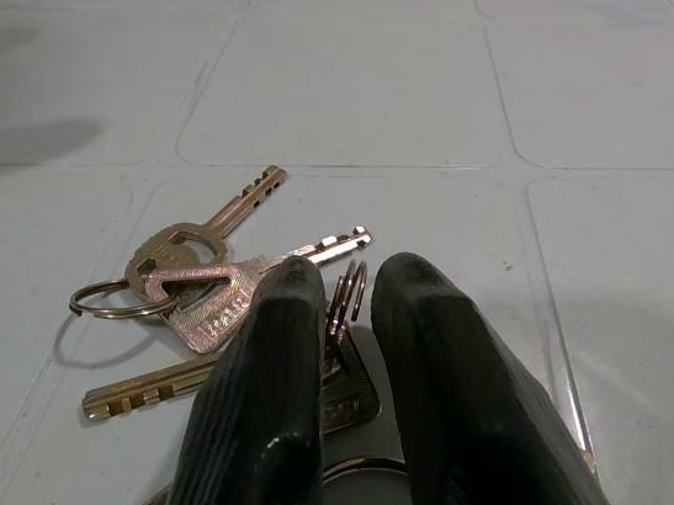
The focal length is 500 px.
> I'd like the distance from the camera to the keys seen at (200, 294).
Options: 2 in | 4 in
4 in
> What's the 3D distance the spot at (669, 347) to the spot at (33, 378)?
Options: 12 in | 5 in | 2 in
5 in
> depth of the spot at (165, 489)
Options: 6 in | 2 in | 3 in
3 in
